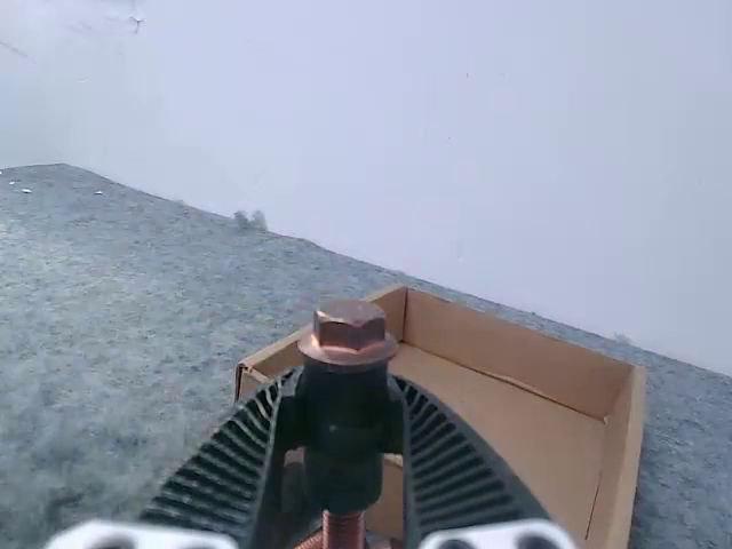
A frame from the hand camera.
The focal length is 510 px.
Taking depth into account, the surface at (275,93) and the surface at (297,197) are 9.6 cm apart.
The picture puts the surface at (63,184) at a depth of 52.8 cm.
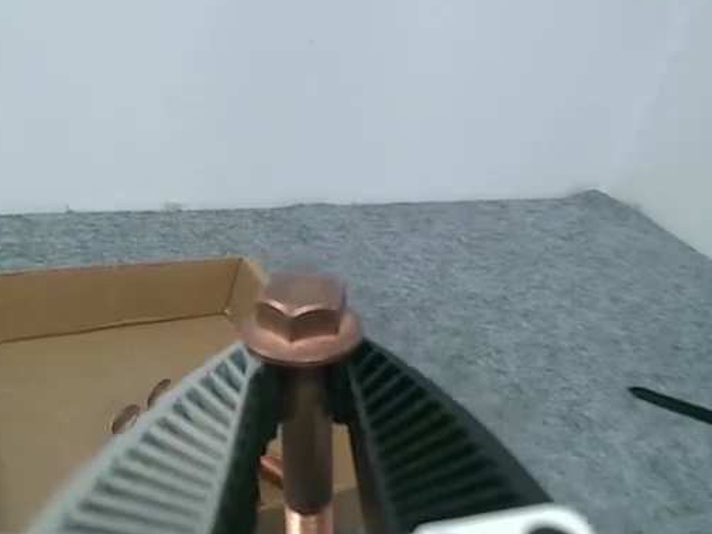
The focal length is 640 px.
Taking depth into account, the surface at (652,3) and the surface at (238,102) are 48.5 cm apart.
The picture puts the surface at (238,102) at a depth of 56.5 cm.
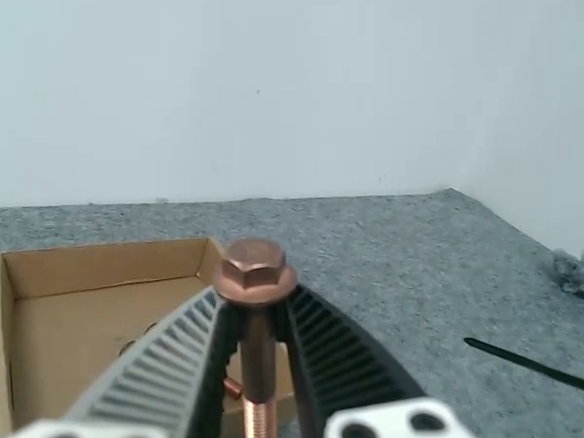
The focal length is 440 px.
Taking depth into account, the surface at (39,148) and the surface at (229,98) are 22.6 cm apart.
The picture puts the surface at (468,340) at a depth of 45.7 cm.
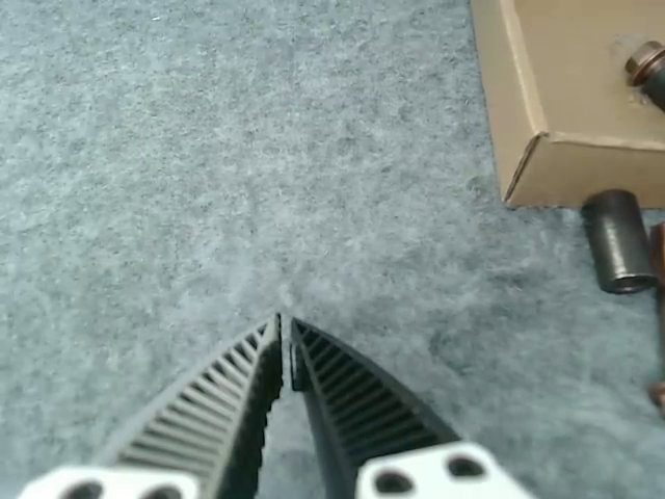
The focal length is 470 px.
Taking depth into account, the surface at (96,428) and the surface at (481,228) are 15.7 cm apart.
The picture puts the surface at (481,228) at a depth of 18.2 cm.
